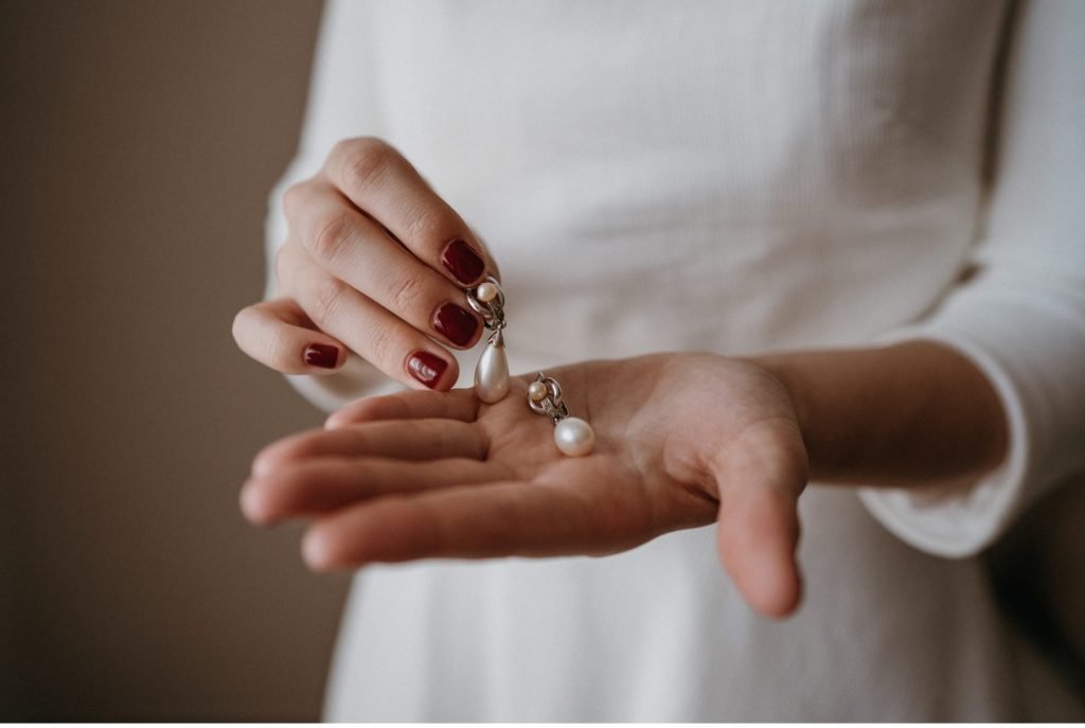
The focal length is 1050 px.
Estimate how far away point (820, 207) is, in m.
0.367
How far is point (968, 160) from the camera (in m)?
0.382
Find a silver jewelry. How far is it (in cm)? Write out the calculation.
Location: (494, 344)
Edge pixels: (487, 276), (494, 402)
Apparent span = sqrt((494 - 487)^2 + (402 - 276)^2) = 126 px
Physical span ≈ 3.6 cm
Distance = focal length * physical span / apparent span = 1050 * 3.6 / 126 = 30.0 cm
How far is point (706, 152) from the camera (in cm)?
36.6
